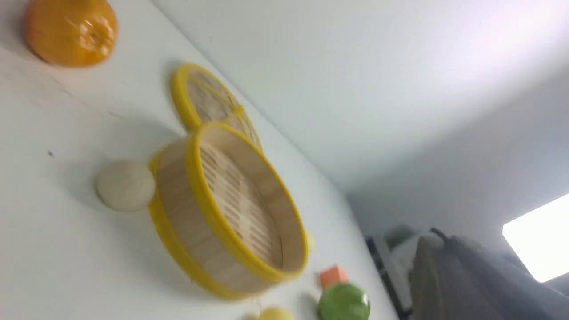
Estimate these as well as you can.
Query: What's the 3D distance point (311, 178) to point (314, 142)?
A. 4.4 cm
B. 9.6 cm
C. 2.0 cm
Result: B
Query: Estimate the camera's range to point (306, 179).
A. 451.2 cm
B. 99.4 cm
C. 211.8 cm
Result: B
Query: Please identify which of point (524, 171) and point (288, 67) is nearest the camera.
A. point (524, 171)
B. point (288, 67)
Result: B
